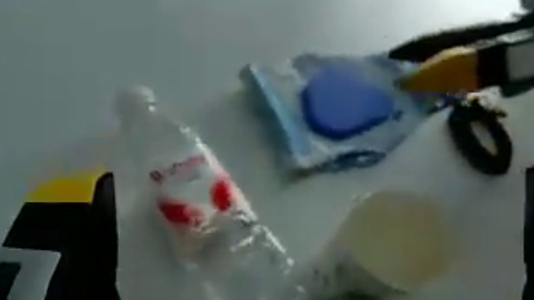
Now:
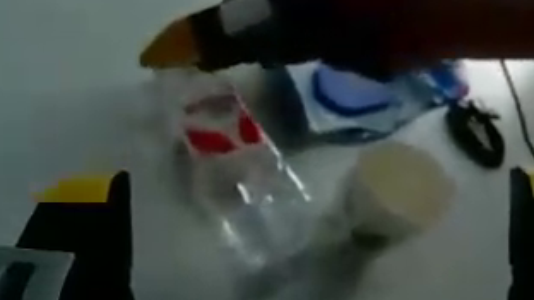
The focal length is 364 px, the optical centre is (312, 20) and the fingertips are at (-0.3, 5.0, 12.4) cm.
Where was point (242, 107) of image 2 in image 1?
[214, 168]
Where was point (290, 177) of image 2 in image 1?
[270, 240]
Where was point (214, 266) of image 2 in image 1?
out of view
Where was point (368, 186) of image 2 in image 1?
[355, 252]
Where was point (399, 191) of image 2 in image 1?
[388, 254]
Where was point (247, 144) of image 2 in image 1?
[220, 212]
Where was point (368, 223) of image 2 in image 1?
[359, 287]
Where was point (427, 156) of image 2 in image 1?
[419, 205]
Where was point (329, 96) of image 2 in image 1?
[319, 118]
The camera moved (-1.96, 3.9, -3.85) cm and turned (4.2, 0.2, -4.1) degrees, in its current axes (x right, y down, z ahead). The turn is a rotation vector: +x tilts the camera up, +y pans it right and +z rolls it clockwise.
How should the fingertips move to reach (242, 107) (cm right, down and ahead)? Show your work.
Same point in image 1: (214, 168)
Lens distortion: too large to triangulate
Estimated depth ~ 22.5 cm
Right of the camera ~ -4.5 cm
Down from the camera ~ 5.6 cm
From the fingertips = (right, down, depth) - fingertips = (-4.5, 5.6, 22.5) - (-0.3, 5.0, 12.4) = (-4.2, 0.6, 10.1) cm
Would the fingertips close on that exact spot? no
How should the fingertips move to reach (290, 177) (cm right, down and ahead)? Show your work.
Same point in image 1: (270, 240)
Lens distortion: too large to triangulate
Estimated depth ~ 20.4 cm
Right of the camera ~ -1.3 cm
Down from the camera ~ 9.4 cm
From the fingertips = (right, down, depth) - fingertips = (-1.3, 9.4, 20.4) - (-0.3, 5.0, 12.4) = (-1.0, 4.4, 8.0) cm
Would the fingertips close on that exact spot? no
